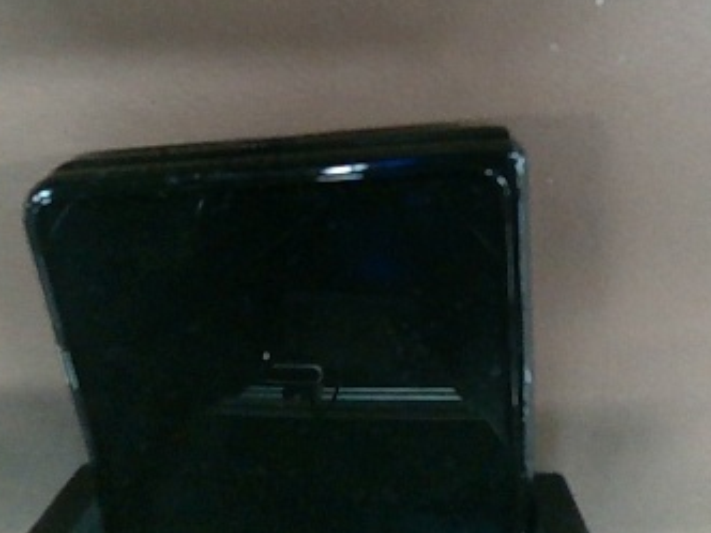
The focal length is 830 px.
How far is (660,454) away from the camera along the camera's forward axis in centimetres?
14.8

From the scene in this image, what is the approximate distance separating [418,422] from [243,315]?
0.105 ft

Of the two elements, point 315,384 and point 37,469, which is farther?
point 37,469

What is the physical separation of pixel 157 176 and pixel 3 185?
2.7 centimetres

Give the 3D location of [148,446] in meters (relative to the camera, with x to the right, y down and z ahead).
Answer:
(-0.033, 0.029, 0.137)

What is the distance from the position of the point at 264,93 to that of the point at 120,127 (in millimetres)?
22

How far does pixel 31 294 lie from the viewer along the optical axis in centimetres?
13.7

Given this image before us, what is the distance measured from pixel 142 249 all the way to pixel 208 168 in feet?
0.053

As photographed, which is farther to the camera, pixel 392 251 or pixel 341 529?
pixel 341 529

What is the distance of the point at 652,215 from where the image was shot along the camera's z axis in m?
0.127

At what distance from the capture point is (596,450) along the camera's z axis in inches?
5.82

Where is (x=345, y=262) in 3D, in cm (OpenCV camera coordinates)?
(-0.1, -0.1, 12.1)

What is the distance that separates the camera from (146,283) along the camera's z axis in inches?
4.94

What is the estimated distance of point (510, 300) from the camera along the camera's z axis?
0.400ft

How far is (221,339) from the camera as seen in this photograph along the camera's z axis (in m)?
0.128

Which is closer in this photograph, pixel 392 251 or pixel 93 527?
pixel 392 251

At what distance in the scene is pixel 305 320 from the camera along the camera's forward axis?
12.6 centimetres

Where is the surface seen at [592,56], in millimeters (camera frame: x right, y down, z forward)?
(34, -30, 116)

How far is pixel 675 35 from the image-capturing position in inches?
4.51

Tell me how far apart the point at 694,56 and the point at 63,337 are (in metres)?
0.104

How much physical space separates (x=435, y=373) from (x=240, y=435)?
0.033 metres
